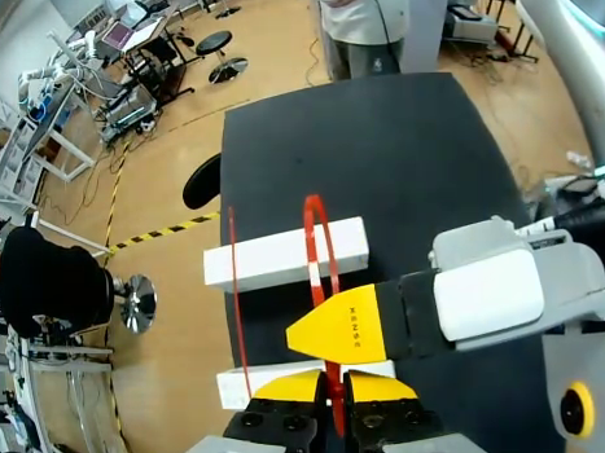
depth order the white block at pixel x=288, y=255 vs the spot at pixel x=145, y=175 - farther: the spot at pixel x=145, y=175
